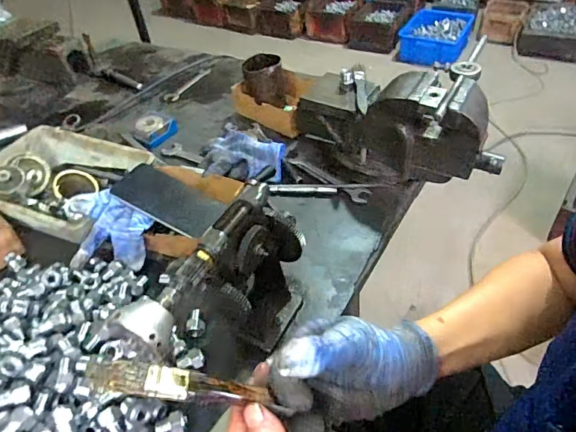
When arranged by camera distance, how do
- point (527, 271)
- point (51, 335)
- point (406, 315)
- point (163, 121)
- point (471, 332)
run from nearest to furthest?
point (471, 332) → point (527, 271) → point (51, 335) → point (163, 121) → point (406, 315)

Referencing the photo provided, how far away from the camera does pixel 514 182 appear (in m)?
1.624

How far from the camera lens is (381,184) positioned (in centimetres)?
70.8

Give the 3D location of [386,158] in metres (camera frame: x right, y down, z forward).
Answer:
(0.162, -0.093, 0.698)

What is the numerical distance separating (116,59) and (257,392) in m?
1.052

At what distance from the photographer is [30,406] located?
1.369 feet

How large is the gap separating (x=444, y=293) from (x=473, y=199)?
0.533m

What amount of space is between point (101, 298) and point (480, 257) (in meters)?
1.125

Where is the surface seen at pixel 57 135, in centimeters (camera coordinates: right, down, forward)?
(-39.2, -13.8, 77.5)

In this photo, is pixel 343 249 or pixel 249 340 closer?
pixel 249 340

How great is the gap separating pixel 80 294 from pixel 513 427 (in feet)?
1.803

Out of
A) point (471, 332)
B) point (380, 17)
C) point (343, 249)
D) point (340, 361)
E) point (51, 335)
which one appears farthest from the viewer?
point (380, 17)

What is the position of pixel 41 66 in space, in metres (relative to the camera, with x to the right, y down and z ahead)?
(-0.511, -0.311, 0.944)

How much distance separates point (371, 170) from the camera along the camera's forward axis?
2.327 feet

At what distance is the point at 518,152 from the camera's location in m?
1.727

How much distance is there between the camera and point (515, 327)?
0.371 meters

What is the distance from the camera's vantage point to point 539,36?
235.4 cm

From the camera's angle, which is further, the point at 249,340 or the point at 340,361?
the point at 249,340

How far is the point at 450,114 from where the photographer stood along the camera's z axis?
58.3 centimetres

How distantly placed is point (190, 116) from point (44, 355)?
0.559 m

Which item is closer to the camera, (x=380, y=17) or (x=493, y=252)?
(x=493, y=252)

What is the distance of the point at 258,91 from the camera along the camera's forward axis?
845 millimetres

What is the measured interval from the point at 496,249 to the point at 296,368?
1.271m
